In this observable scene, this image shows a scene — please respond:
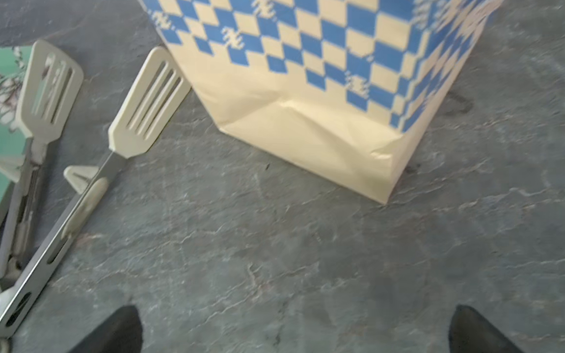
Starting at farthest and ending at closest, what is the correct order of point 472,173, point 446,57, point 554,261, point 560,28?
point 560,28
point 472,173
point 554,261
point 446,57

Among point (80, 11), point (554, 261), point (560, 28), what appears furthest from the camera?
point (80, 11)

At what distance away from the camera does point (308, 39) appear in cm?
13.5

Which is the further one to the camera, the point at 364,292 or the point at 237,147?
the point at 237,147

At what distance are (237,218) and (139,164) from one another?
10.8 centimetres

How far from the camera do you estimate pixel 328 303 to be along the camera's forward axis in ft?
0.738

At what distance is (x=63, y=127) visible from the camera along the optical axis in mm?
333

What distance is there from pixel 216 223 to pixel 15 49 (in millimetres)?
317

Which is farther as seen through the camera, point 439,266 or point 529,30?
point 529,30

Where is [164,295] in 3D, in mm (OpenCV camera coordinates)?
(-84, 78, 251)

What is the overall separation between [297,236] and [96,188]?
0.565ft

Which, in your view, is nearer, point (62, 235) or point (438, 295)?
point (438, 295)

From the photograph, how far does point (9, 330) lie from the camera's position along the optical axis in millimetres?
262

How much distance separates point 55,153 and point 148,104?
0.119 meters

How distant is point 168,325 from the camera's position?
0.243m

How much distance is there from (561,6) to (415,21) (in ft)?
0.913

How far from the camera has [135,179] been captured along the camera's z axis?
294mm

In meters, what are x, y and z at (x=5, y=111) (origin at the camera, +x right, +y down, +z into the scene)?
(-0.292, -0.067, 0.355)

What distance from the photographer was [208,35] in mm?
171

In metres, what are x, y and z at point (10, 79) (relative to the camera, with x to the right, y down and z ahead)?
(-0.305, -0.103, 0.373)

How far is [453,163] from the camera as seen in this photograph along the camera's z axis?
0.782 ft

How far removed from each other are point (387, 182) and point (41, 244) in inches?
10.14

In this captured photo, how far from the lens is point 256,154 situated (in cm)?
27.6
